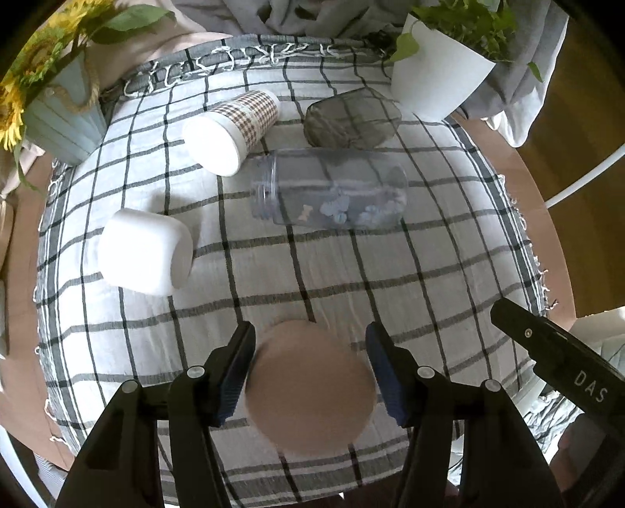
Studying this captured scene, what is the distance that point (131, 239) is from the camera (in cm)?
13.9

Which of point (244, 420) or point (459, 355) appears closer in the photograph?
point (244, 420)

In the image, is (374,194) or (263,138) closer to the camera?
(374,194)

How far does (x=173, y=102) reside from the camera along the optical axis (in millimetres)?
257

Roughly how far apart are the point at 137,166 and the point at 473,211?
0.43m

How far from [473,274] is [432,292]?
67 mm

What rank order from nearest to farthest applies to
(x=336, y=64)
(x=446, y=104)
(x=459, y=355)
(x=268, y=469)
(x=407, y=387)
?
(x=407, y=387) → (x=268, y=469) → (x=459, y=355) → (x=446, y=104) → (x=336, y=64)

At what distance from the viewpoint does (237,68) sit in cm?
28.2

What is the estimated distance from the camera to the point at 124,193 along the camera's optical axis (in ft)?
0.69

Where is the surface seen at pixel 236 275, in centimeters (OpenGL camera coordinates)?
(-6.3, -0.9, -20.3)

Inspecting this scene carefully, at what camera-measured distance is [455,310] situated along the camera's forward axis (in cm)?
21.6

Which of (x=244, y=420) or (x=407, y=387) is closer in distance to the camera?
(x=407, y=387)

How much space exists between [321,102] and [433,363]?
11.28 inches

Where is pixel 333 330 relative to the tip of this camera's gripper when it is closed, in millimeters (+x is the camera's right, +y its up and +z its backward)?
(21, -20, -69)

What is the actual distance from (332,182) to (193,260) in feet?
0.46

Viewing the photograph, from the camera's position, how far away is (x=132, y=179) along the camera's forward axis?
0.713 ft

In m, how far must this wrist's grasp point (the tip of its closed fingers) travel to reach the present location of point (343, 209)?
0.09

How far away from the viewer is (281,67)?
0.956 feet

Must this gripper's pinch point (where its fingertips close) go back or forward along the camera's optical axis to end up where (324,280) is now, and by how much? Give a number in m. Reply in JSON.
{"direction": "forward", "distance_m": 0.080}

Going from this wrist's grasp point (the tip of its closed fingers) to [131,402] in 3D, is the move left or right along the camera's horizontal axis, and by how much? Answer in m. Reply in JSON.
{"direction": "left", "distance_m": 0.061}

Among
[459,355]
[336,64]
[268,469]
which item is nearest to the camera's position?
[268,469]

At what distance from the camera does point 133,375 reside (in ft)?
0.54

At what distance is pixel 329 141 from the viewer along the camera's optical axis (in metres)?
0.22

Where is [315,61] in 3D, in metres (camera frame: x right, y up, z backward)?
(0.010, 0.348, -0.301)

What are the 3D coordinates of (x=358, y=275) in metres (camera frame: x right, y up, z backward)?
(0.045, -0.009, -0.215)

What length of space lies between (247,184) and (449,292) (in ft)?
0.77

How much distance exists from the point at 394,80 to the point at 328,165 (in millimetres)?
275
